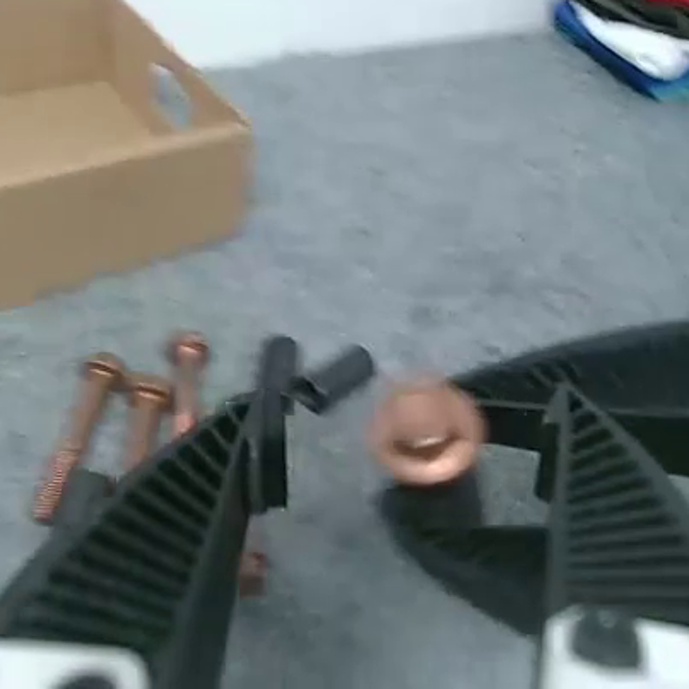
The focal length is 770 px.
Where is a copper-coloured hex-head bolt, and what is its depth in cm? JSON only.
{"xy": [428, 433], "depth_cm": 13.7}
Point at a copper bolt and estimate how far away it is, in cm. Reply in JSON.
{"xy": [105, 371], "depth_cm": 32.3}
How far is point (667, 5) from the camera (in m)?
0.605
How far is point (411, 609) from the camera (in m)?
0.282
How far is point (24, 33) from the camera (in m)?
0.467
